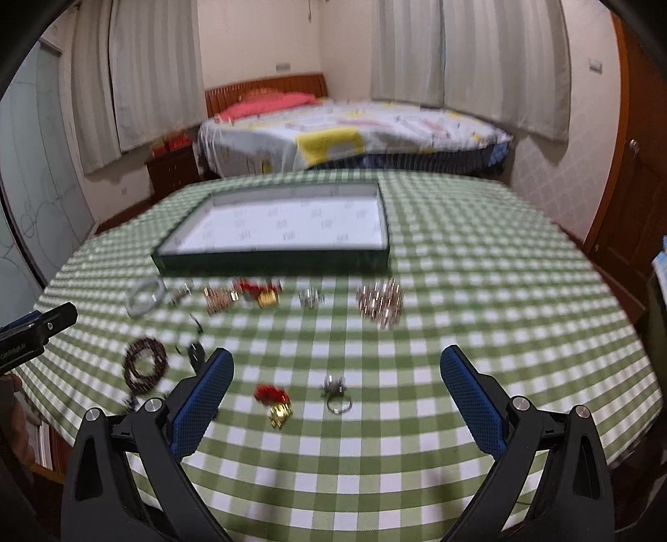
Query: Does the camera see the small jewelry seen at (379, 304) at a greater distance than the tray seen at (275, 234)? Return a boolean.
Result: False
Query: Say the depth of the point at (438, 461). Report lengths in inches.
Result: It's 5.4 in away.
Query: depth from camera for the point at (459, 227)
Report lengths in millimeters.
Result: Looks like 360 mm.
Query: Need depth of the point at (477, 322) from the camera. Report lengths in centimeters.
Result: The camera is 22.5 cm from the point at (477, 322).
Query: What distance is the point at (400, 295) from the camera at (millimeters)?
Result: That's 253 mm.
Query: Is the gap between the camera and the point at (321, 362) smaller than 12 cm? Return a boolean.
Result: False
